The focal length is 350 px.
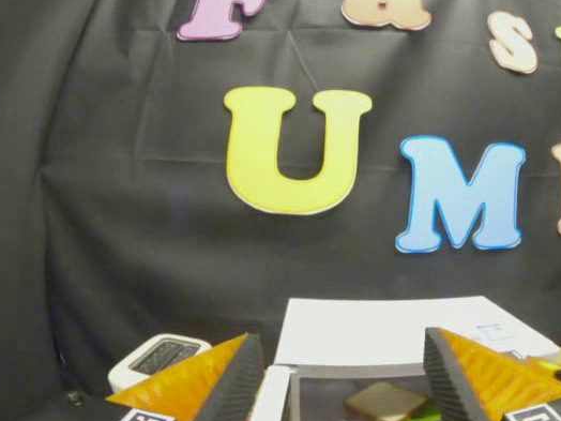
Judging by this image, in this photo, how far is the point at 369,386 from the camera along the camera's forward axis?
24.86 inches

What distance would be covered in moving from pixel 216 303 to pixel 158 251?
19.3 centimetres

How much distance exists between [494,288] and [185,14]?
1252mm

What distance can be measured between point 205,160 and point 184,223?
17.5cm

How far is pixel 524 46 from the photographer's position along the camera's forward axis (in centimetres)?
79.7

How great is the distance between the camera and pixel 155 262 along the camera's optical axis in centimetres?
77.4

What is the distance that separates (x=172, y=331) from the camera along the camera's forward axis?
2.594 ft

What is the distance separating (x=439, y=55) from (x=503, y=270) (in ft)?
2.361

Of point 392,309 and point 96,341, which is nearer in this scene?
point 392,309

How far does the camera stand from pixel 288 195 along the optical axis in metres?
0.786

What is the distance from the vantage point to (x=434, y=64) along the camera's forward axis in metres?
0.804

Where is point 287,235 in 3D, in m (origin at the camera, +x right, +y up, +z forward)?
(0.015, -0.065, 0.796)

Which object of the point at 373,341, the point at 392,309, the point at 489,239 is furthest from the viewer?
the point at 489,239

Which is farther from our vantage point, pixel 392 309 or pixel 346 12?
pixel 346 12

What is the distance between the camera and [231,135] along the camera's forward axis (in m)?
0.798

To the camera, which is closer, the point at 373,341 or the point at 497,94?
the point at 373,341

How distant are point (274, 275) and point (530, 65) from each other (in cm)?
106.4

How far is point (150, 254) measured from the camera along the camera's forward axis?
77.6 centimetres

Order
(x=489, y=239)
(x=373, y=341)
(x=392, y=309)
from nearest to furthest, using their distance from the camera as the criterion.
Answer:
(x=373, y=341)
(x=392, y=309)
(x=489, y=239)

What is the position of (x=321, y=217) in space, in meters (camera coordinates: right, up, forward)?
(0.095, -0.021, 0.797)

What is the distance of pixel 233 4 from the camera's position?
0.861 meters

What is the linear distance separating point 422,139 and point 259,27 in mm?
581

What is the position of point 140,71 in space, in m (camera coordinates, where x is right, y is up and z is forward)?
(-0.399, 0.412, 0.811)
